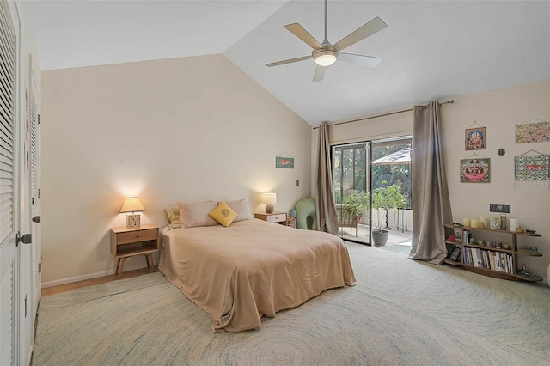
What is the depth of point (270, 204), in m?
5.105
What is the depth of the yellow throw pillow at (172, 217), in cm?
400.8
